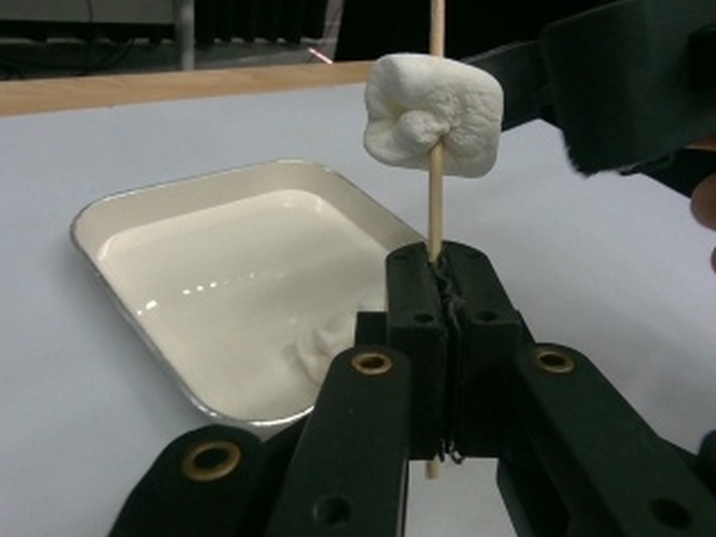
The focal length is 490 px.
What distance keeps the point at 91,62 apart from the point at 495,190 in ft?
6.17

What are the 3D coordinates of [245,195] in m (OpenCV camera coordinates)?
(-0.066, -0.043, 0.294)

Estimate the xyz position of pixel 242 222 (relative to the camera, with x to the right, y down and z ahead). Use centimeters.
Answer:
(-6.4, -2.6, 28.0)

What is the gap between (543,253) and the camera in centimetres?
32.3

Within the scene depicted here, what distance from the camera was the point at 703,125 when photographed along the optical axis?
0.07 m

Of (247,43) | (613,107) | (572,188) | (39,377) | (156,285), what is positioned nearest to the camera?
(613,107)

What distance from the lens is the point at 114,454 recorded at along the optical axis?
17.0 cm

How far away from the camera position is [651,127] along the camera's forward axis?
0.237 feet

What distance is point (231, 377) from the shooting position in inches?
7.89

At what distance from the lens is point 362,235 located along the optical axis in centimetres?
29.2

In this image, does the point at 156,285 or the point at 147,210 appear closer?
the point at 156,285

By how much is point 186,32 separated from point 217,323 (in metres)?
1.67

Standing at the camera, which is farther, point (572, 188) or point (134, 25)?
point (134, 25)

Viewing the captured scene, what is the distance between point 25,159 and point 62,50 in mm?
1884

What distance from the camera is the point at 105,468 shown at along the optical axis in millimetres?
166

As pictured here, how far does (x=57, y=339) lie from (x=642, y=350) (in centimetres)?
28.9

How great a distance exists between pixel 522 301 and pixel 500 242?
5.6 cm

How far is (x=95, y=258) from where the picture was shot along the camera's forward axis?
23.4cm

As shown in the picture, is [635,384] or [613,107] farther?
[635,384]

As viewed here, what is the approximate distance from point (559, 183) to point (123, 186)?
1.094 ft

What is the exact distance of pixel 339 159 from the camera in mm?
364

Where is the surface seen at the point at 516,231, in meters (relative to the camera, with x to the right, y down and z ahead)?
(0.111, -0.026, 0.337)

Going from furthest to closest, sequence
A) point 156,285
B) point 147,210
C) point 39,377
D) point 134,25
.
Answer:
1. point 134,25
2. point 147,210
3. point 156,285
4. point 39,377
